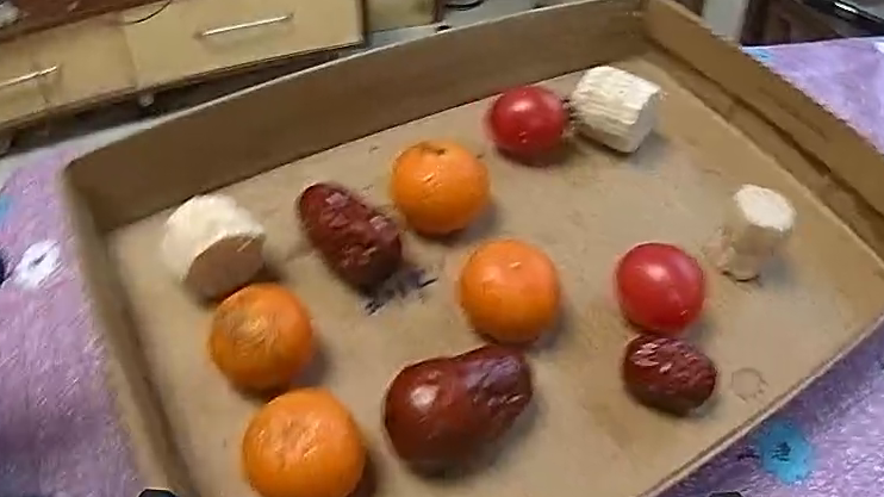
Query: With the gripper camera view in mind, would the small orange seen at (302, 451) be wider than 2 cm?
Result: Yes.
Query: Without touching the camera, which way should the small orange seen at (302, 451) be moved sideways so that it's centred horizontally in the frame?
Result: right
